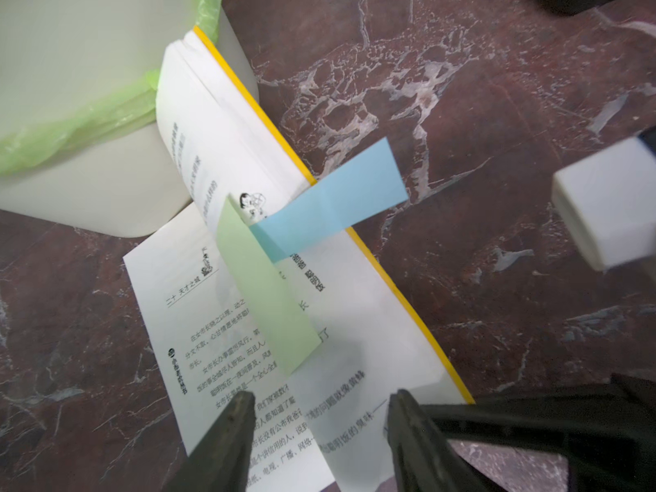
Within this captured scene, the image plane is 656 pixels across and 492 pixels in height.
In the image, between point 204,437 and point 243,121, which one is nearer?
point 204,437

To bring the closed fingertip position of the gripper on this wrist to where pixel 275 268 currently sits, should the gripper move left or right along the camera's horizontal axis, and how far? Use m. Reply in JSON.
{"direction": "left", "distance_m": 0.021}

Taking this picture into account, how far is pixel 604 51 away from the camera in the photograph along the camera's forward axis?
19.7 cm

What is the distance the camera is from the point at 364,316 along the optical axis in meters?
0.125

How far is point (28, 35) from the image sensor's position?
9.8 centimetres

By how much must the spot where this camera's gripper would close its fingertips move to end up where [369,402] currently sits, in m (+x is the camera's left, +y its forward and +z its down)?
(-0.021, 0.028, 0.015)

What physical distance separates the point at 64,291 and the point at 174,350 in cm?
13.8

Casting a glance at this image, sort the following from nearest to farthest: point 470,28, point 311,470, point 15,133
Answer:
point 15,133
point 311,470
point 470,28

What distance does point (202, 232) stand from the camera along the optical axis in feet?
0.737

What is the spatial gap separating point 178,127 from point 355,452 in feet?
0.555

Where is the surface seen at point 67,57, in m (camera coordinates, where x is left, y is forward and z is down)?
(0.108, 0.110, -0.073)

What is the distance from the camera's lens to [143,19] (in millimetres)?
124

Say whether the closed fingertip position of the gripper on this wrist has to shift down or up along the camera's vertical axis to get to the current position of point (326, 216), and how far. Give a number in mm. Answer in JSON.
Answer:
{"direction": "up", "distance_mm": 61}

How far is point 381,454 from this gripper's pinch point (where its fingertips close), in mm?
52

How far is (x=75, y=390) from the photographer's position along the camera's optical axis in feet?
0.740

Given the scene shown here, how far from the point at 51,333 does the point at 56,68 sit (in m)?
0.241

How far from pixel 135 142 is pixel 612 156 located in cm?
21.0

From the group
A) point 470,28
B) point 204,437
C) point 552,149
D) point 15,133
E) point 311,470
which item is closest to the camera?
point 204,437

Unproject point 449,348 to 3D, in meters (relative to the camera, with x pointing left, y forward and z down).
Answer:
(-0.077, 0.177, 0.061)

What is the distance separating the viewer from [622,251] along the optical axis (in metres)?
0.083

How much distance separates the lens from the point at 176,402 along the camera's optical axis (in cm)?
20.3

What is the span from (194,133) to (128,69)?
4.3 centimetres

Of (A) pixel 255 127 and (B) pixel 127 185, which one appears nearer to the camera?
(A) pixel 255 127

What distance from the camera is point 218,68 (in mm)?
127

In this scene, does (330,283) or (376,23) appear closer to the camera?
(330,283)

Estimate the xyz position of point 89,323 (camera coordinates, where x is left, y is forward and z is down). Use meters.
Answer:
(0.210, 0.237, 0.064)

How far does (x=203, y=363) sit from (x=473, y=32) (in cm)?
31.8
